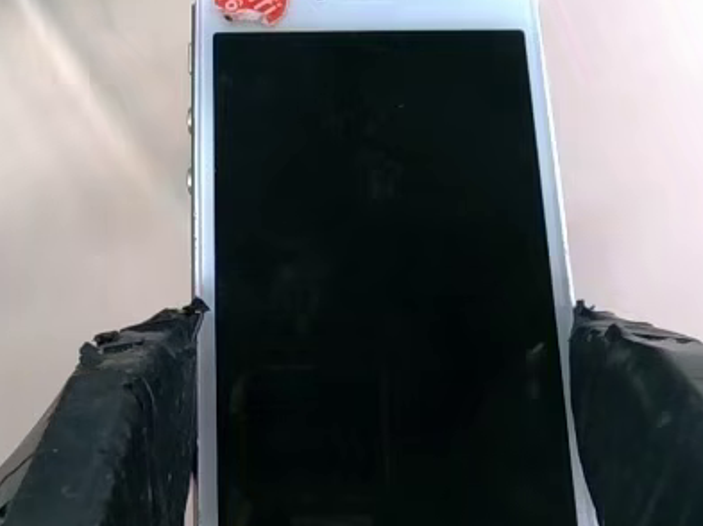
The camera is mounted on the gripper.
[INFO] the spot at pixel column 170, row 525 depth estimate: 77 mm
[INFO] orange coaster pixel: not visible
